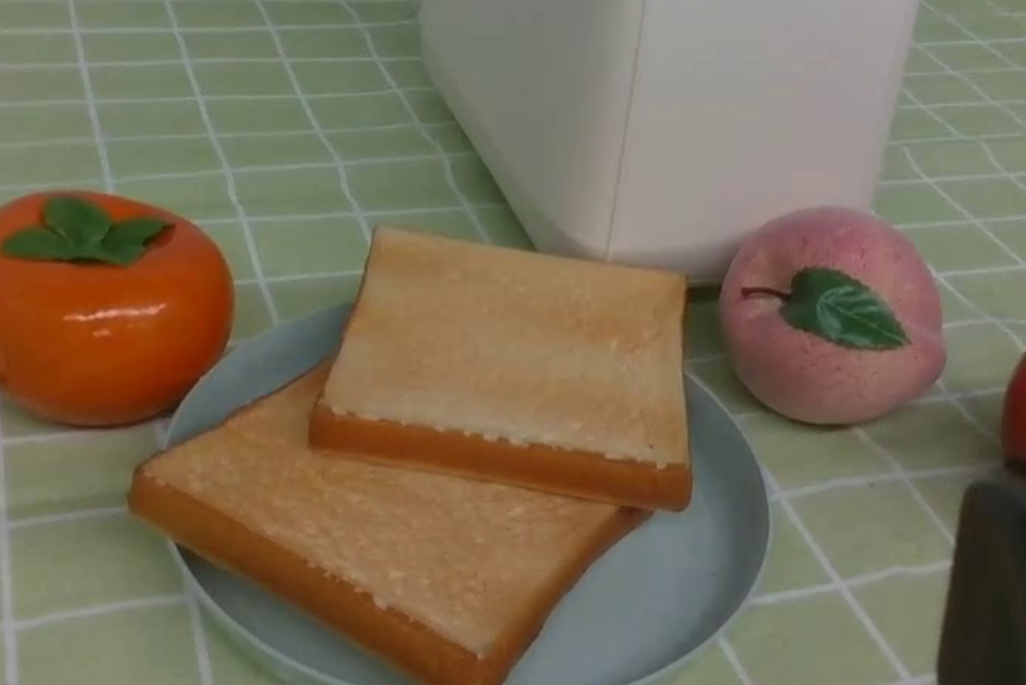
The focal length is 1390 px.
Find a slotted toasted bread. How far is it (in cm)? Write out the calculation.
Position in the image: (509, 365)
Edges: (343, 334), (683, 396)
Span in pixels = sqrt((683 - 343)^2 + (396 - 334)^2) = 346 px
Actual span ≈ 10.8 cm
Depth = focal length * actual span / span in pixels = 1390 * 10.8 / 346 = 43.4 cm
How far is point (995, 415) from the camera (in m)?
0.53
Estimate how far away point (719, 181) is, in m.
0.50
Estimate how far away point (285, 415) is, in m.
0.41
